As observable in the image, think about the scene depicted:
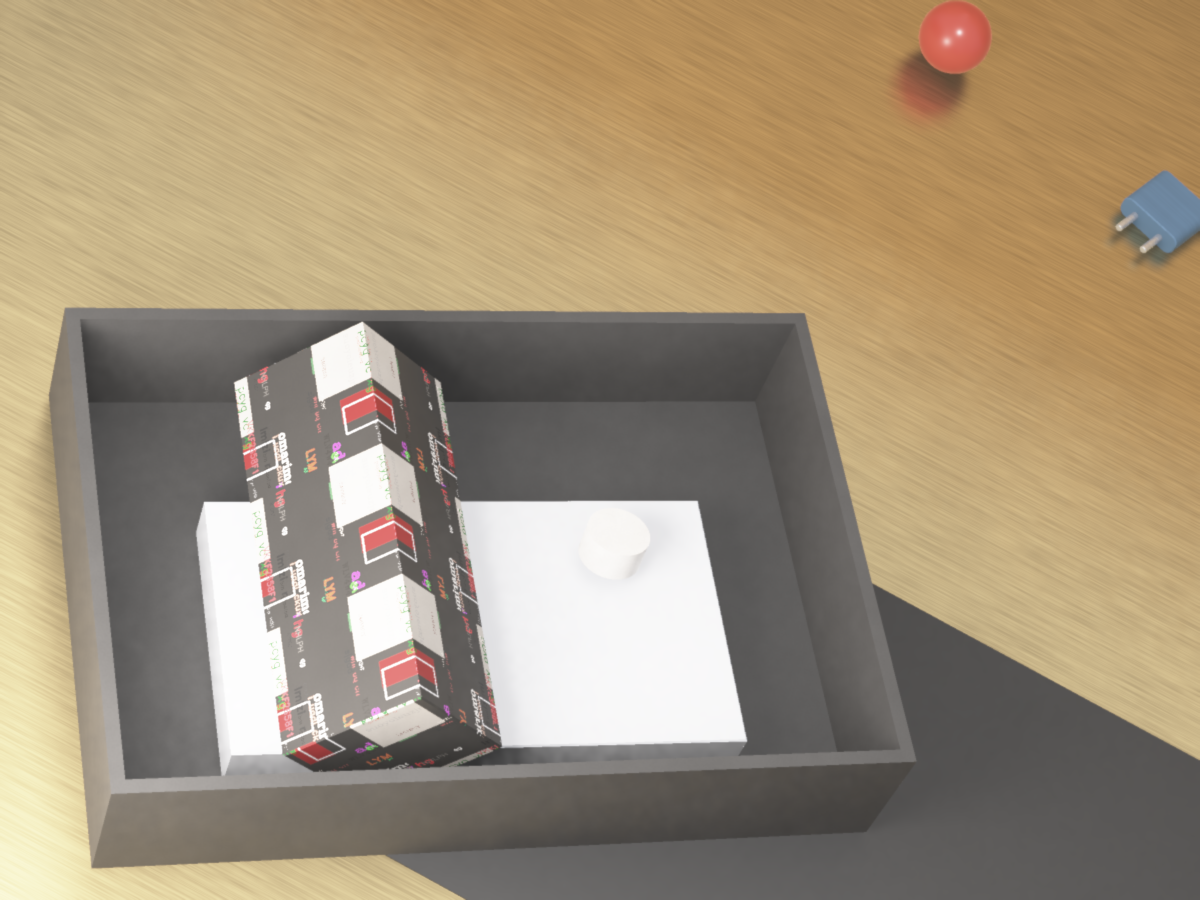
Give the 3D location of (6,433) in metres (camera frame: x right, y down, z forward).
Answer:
(-0.293, -0.008, 1.507)

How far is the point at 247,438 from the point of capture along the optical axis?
4.825ft

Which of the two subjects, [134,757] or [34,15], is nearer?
[134,757]

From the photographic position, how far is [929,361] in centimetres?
168.1

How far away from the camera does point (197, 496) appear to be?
59.43 inches

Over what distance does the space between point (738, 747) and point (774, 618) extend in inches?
3.82

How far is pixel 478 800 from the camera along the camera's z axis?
1398 mm

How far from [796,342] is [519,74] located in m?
0.262

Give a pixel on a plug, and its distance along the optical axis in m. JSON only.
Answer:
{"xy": [1162, 212], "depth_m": 1.768}

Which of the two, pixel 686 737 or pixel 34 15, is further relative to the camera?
pixel 34 15

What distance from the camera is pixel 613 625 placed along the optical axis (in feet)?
4.901

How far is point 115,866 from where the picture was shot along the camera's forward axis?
4.565ft

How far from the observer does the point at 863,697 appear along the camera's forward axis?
1488 millimetres

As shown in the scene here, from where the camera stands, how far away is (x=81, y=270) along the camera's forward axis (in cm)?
157.2

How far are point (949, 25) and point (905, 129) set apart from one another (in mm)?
66

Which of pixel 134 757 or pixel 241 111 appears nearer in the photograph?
pixel 134 757

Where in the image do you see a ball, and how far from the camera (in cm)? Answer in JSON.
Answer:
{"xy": [955, 36], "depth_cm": 177.4}

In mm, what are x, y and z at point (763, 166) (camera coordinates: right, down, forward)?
(93, -161, 1730)

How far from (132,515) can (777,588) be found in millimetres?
330
